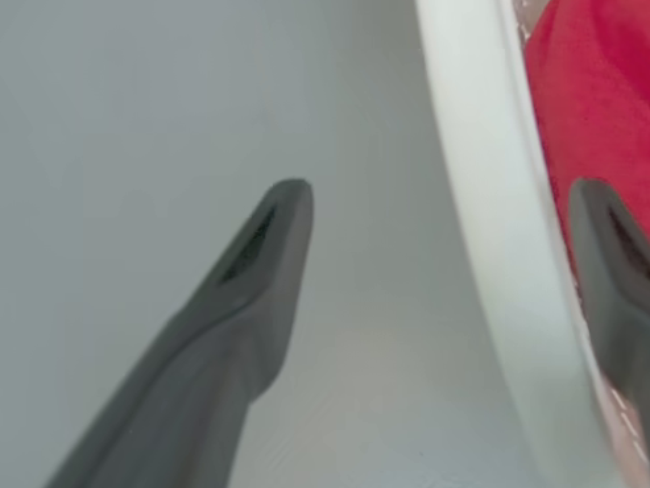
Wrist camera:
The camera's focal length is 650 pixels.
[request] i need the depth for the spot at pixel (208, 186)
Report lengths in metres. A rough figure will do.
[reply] Depth: 0.25 m.
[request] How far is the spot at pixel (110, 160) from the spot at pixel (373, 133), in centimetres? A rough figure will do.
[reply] About 10 cm.
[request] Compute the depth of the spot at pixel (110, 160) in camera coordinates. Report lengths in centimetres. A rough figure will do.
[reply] About 26 cm from the camera.
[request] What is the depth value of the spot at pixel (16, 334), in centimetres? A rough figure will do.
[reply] Its depth is about 27 cm.
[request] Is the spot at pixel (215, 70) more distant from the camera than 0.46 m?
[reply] nope
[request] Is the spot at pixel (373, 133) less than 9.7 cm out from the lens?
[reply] nope
